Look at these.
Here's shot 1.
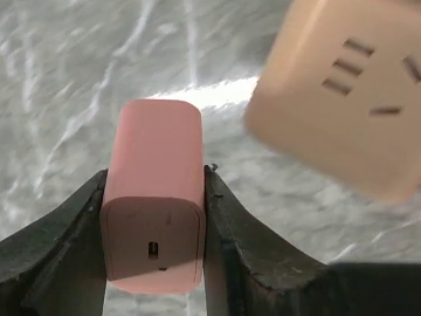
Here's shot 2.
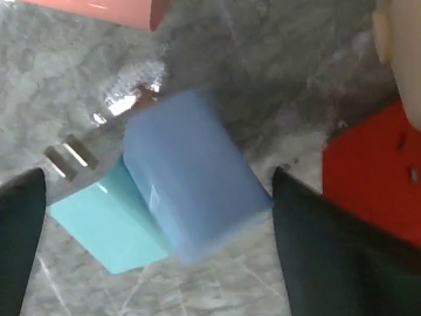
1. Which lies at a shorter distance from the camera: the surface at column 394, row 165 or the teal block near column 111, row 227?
The surface at column 394, row 165
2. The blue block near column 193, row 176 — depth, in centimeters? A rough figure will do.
14 centimetres
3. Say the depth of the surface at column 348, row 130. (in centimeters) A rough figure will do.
16 centimetres
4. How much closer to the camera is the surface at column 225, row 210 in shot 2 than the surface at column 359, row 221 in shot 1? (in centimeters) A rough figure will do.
8 centimetres
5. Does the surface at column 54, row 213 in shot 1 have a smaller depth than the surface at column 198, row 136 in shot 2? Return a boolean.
True
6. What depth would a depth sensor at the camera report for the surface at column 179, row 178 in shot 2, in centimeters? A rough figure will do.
14 centimetres
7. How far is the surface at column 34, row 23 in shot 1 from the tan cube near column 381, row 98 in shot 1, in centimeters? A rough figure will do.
18 centimetres
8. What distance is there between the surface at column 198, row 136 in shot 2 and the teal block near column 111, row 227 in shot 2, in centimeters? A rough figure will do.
6 centimetres
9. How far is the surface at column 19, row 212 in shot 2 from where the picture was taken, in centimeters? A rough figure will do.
12 centimetres
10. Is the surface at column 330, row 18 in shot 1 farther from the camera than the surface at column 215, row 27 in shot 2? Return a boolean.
False
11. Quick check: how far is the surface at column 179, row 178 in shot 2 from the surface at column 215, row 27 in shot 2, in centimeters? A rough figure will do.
5 centimetres
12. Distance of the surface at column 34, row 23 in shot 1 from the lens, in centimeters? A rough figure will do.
23 centimetres
